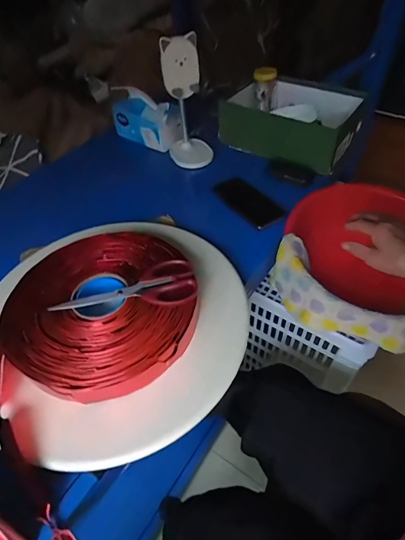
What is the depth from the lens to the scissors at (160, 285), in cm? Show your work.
Edge pixels: (49, 307), (192, 296)
Real size across the view ≈ 20.8 cm
Size in the image = √((192 - 49)² + (307 - 296)²) = 143 px
Focal length ≈ 340 px
Distance from the camera = focal length · real size / size in the image = 340 · 20.8 / 143 = 49.5 cm
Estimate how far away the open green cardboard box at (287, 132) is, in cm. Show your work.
Edge pixels: (218, 103), (355, 134)
Real size across the view ≈ 35.0 cm
Size in the image = √((355 - 218)² + (134 - 103)²) = 140 px
Distance from the camera = focal length · real size / size in the image = 340 · 35.0 / 140 = 85.0 cm
